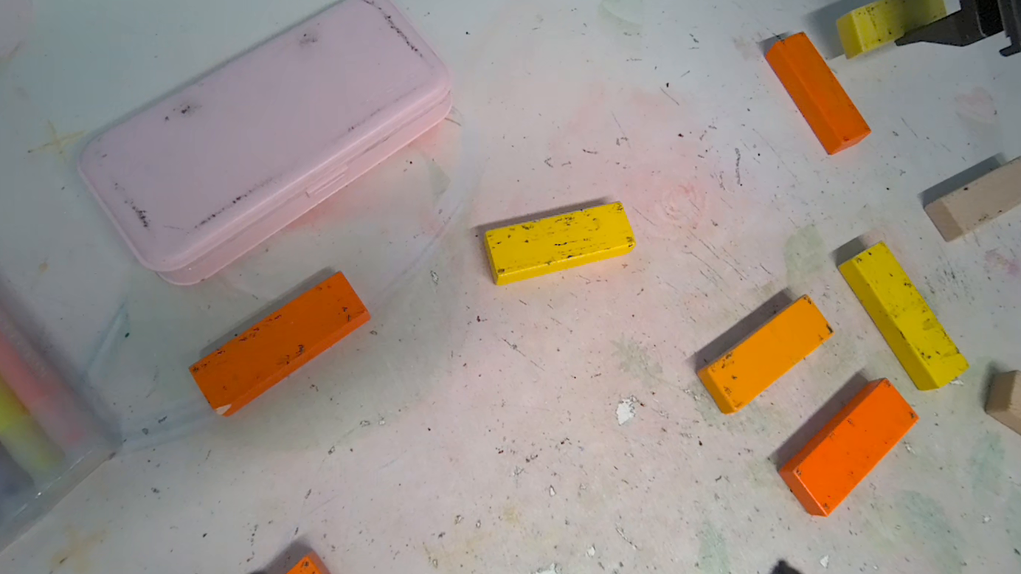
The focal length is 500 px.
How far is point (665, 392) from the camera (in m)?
0.295
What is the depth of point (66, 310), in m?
0.267
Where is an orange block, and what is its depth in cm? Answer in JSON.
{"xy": [836, 460], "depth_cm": 28.4}
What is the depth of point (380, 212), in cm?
30.4
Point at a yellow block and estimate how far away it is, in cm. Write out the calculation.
Location: (900, 312)
Edge pixels: (881, 333), (926, 302)
Span in pixels = sqrt((926 - 881)**2 + (333 - 302)**2) = 55 px
Real span ~ 3.4 cm
Distance = focal length * real span / span in pixels = 500 * 3.4 / 55 = 30.9 cm
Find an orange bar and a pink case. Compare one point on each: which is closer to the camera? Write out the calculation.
Orange bar: at (802, 69), depth ~ 35.8 cm
Pink case: at (221, 161), depth ~ 27.0 cm
Compare the depths: 27.0 < 35.8
Closer: pink case
